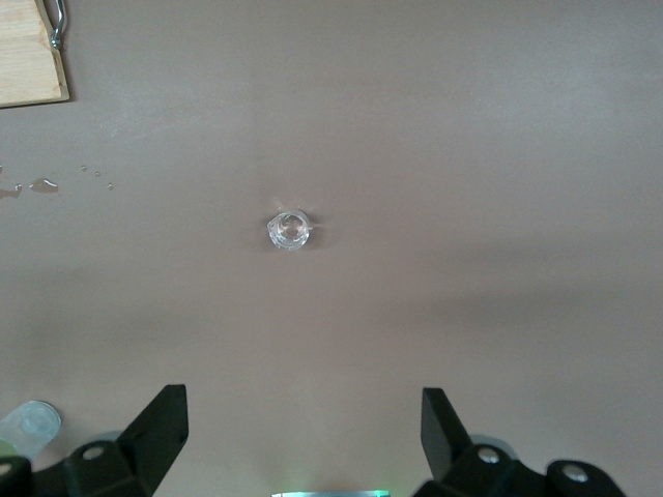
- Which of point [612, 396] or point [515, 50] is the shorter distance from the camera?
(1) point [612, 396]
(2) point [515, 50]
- (2)
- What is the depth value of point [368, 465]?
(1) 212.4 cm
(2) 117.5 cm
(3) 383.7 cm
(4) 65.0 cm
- (4)
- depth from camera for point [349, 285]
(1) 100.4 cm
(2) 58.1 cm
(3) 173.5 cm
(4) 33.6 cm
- (2)
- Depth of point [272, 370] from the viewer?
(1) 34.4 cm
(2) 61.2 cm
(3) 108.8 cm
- (2)
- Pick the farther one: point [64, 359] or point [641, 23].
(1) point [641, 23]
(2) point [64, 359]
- (2)
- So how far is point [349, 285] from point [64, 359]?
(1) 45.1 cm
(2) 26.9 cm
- (1)
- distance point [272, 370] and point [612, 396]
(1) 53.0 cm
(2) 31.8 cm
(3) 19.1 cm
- (1)
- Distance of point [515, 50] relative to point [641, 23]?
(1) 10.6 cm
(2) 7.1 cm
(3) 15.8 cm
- (3)
